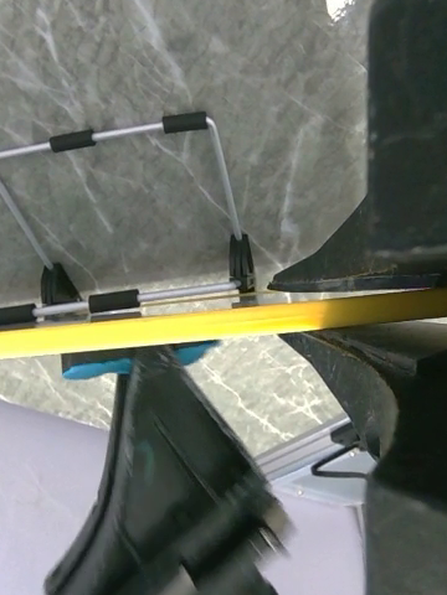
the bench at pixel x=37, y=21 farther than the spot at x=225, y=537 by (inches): 1.4
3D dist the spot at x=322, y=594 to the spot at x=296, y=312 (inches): 31.1
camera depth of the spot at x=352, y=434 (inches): 24.3
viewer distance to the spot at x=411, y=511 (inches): 1.3
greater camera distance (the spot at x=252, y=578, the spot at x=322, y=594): spot at x=322, y=594
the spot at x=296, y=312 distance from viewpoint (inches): 4.3
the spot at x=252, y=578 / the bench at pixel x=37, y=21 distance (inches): 11.5
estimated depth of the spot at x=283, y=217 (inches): 13.9
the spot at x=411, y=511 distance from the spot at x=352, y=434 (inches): 24.6
